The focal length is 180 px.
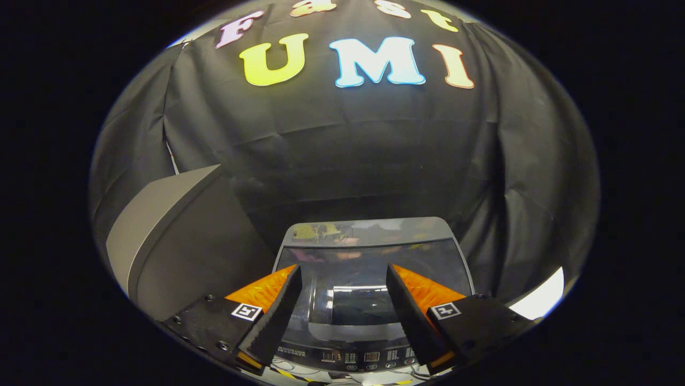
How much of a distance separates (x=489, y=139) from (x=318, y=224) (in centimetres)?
91.8

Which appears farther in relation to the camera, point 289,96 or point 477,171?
point 477,171

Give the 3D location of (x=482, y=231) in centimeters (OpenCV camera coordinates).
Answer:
(81.4, 24.8, 76.2)

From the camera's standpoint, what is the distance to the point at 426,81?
0.520m

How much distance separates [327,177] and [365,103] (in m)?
0.404

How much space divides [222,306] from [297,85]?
0.789 m

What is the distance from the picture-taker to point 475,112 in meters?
0.566

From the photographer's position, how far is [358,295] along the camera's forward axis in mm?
260

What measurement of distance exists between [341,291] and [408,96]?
0.763 meters

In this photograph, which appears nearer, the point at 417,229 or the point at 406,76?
the point at 417,229

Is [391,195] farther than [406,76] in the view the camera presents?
Yes

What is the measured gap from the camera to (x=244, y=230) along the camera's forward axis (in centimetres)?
30.2

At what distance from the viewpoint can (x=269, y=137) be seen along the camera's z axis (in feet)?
2.264

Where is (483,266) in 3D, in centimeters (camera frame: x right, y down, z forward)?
(83.1, 48.7, 69.3)

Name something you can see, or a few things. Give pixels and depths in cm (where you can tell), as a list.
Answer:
- control panel (353, 356)
- top-loading washing machine (370, 233): 36.2 cm

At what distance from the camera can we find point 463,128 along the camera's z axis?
24.43 inches

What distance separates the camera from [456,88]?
515mm

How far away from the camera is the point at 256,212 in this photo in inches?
33.38
